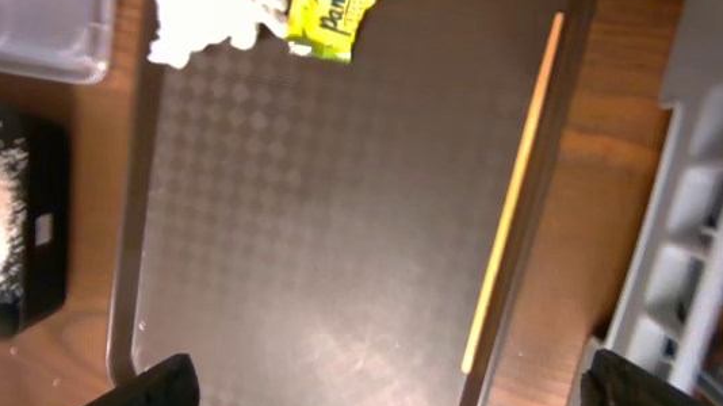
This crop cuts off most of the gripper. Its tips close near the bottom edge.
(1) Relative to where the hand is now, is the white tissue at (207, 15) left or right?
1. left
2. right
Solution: 1. left
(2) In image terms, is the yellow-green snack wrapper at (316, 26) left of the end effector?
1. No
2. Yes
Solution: 2. Yes
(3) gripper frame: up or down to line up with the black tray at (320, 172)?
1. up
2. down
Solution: 2. down
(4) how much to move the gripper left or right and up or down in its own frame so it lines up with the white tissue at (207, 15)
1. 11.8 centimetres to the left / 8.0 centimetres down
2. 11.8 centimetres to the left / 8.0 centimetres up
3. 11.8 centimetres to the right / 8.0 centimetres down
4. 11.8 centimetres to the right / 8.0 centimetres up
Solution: 2. 11.8 centimetres to the left / 8.0 centimetres up
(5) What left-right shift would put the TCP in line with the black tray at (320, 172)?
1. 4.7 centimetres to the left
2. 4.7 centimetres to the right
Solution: 1. 4.7 centimetres to the left
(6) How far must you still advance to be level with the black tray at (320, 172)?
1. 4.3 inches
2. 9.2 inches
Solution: 2. 9.2 inches
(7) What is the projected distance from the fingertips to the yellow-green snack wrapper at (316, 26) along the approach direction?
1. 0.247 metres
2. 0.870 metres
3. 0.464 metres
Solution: 1. 0.247 metres
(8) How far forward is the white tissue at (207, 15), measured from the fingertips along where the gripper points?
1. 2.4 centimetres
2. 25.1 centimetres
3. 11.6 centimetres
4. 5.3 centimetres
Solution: 2. 25.1 centimetres
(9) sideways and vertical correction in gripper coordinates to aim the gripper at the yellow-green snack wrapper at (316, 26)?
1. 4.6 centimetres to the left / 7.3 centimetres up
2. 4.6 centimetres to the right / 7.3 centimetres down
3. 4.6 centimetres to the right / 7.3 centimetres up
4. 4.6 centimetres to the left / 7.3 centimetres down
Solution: 1. 4.6 centimetres to the left / 7.3 centimetres up
